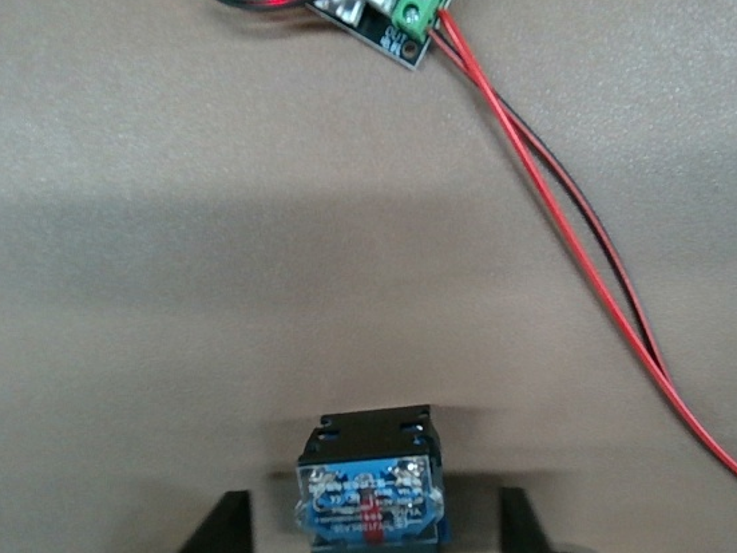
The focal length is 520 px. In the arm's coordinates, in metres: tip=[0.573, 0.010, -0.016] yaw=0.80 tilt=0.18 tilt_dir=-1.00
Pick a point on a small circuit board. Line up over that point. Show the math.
Small circuit board: at (377, 12)
Where the gripper would land: (376, 508)
Error right in the image ≈ 0.006 m
Error up in the image ≈ 0.139 m
Image right, in the arm's axes = (cos(yaw), sin(yaw)) = (cos(0.80), sin(0.80)) = (0.697, 0.717)
Image up, in the arm's axes = (-sin(yaw), cos(yaw)) = (-0.717, 0.697)
Move = error right × image right + error up × image up = 0.006 × (0.697, 0.717) + 0.139 × (-0.717, 0.697) = (-0.095, 0.101) m
Target = tip + move = (0.573, 0.010) + (-0.095, 0.101) = (0.478, 0.111) m
Distance to move = √((-0.095)² + 0.101²) = 0.139 m
Lined up before moving (within 0.02 m)? 0.139 ≥ 0.02, so no
